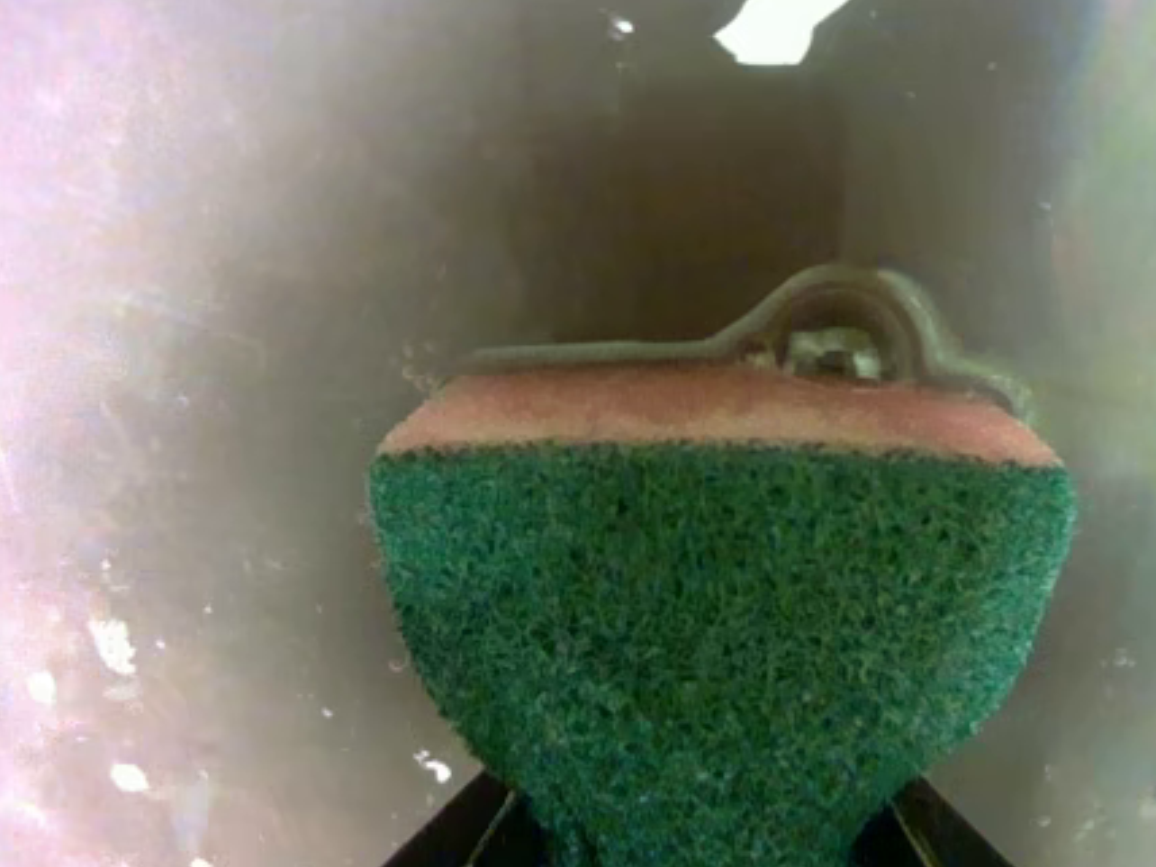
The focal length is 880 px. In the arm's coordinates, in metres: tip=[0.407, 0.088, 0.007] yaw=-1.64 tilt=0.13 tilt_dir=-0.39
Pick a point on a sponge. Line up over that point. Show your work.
Sponge: at (725, 555)
Going straight down, the gripper lands at: (695, 790)
Gap right in the picture ~ 0.002 m
Gap up in the picture ~ 0.035 m
Picture right, in the arm's axes = (cos(yaw), sin(yaw)) = (cos(-1.64), sin(-1.64)) = (-0.069, -0.998)
Picture up, in the arm's axes = (-sin(yaw), cos(yaw)) = (0.998, -0.069)
Move = gap right * picture right + gap up * picture up = 0.002 * (-0.069, -0.998) + 0.035 * (0.998, -0.069) = (0.035, -0.004) m
Goal = tip + move = (0.407, 0.088) + (0.035, -0.004) = (0.442, 0.084) m
Length of the move = sqrt(0.035**2 + (-0.004)**2) = 0.035 m
Lined up to begin with (within 0.02 m)? 0.035 >= 0.02, so no
